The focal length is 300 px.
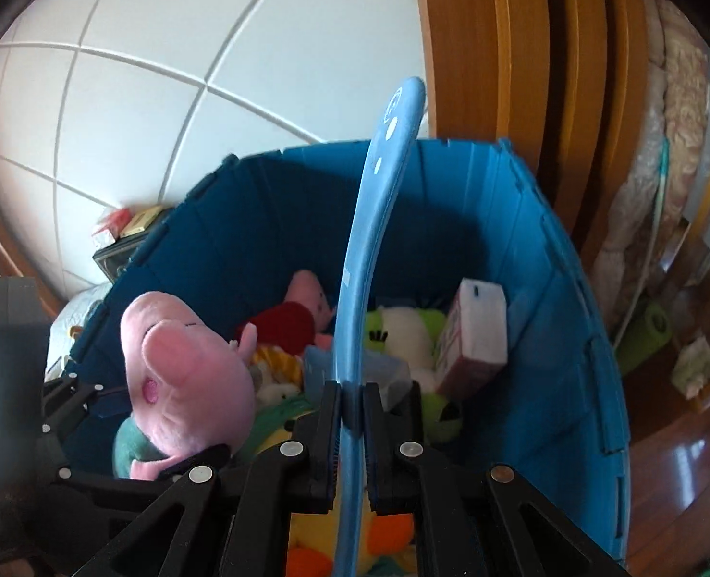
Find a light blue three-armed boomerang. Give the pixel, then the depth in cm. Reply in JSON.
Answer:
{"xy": [361, 274], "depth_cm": 11.3}

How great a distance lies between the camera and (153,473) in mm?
101

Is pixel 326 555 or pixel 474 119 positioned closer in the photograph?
pixel 326 555

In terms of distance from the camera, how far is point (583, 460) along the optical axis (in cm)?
9.5

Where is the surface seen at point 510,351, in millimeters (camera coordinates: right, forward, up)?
(138, 232, -54)

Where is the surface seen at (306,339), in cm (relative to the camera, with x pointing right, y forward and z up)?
(-6.8, 40.4, -7.1)

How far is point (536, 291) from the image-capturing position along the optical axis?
19.8cm

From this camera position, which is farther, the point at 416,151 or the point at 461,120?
the point at 461,120

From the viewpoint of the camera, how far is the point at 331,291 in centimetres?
54.3

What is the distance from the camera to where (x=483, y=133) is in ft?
1.474

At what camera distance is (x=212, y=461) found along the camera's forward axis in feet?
0.418

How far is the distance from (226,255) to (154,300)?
21.8cm

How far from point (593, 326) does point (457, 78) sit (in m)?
0.451

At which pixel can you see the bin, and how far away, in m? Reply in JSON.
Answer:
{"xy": [572, 332], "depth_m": 0.139}

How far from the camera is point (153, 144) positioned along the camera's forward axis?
51.2 centimetres

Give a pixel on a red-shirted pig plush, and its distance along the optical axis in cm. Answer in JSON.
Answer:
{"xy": [295, 316], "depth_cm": 41.4}

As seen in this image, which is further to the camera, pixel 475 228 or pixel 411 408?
pixel 475 228

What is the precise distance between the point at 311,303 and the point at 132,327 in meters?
0.311

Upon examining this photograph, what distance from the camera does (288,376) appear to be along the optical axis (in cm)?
31.8

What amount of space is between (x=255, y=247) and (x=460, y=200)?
0.309 meters
